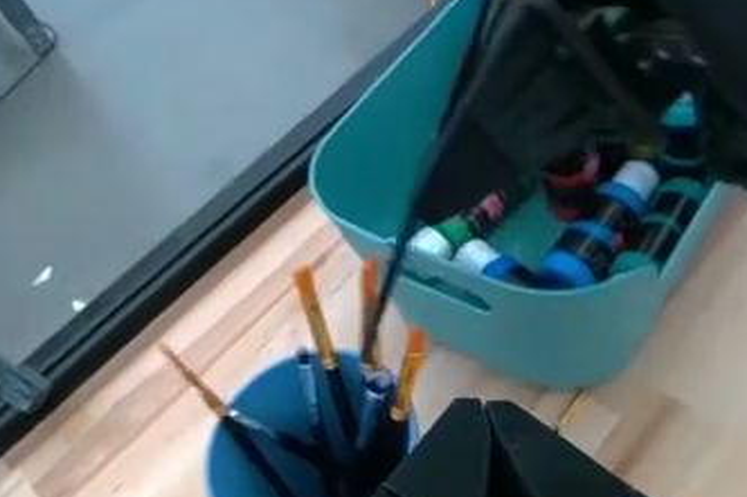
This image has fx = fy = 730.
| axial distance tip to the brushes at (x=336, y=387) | 7 in |
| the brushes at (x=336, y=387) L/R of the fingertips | left |
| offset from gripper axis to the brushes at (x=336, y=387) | left by 2 in / down by 3 in |
